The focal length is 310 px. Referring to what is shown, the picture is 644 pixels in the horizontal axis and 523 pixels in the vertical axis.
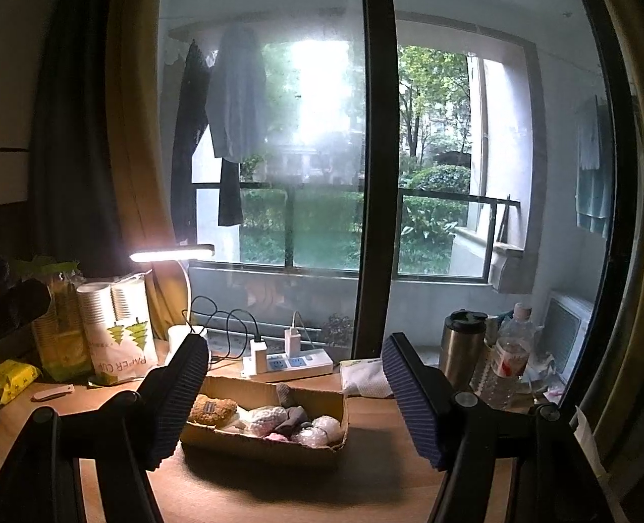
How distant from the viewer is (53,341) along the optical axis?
0.429 m

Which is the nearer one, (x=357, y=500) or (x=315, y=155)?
(x=357, y=500)

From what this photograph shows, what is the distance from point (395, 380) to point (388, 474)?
0.385m

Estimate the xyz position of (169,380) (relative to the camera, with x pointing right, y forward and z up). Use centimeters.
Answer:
(-4.9, 8.8, -4.0)

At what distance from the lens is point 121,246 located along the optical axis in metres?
0.585

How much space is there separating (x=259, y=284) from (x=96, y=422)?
736mm

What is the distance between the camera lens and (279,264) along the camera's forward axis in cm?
77.8

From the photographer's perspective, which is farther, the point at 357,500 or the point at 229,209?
the point at 229,209

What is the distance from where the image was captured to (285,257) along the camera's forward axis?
77.3 centimetres

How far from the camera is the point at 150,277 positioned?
624mm

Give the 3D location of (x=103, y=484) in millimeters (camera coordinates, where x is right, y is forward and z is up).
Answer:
(-48, 43, -52)

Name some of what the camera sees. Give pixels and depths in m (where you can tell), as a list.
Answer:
- steel flask (464, 348): 0.532 m
- lit desk lamp (171, 255): 0.495 m
- brown plush (213, 410): 0.411 m
- water bottle (510, 353)
- power strip (290, 366): 0.628 m

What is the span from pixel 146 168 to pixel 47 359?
0.460 metres

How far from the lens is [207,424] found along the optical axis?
0.395m

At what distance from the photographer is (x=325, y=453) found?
1.192 feet

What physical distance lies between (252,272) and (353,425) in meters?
0.457

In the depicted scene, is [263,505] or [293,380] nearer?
[263,505]

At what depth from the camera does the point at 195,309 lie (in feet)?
2.202
